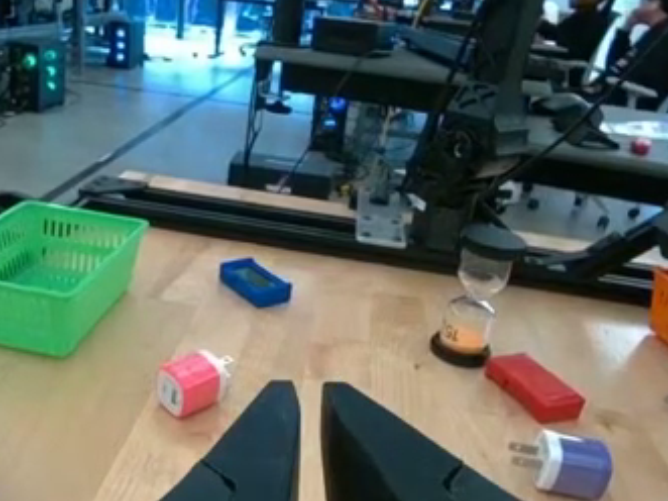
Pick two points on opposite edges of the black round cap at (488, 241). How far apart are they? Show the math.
Physical span ≈ 4.2 cm
Edges: (462, 234), (522, 250)
Span in pixels = sqrt((522 - 462)^2 + (250 - 234)^2) = 62 px
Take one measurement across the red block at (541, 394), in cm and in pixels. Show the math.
Physical span ≈ 6.6 cm
Edges: (494, 358), (574, 419)
Span in pixels = sqrt((574 - 494)^2 + (419 - 358)^2) = 101 px
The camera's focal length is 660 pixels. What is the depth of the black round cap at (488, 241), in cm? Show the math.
Distance = focal length * physical span / span in pixels = 660 * 4.2 / 62 = 44.7 cm
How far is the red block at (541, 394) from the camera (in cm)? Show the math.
Distance = focal length * physical span / span in pixels = 660 * 6.6 / 101 = 43.1 cm
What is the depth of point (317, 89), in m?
1.043
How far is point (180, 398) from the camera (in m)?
0.393
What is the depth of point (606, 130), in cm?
102.6
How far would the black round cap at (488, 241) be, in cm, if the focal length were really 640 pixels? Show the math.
Distance = focal length * physical span / span in pixels = 640 * 4.2 / 62 = 43.4 cm
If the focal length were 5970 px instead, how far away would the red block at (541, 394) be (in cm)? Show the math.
Distance = focal length * physical span / span in pixels = 5970 * 6.6 / 101 = 390.1 cm
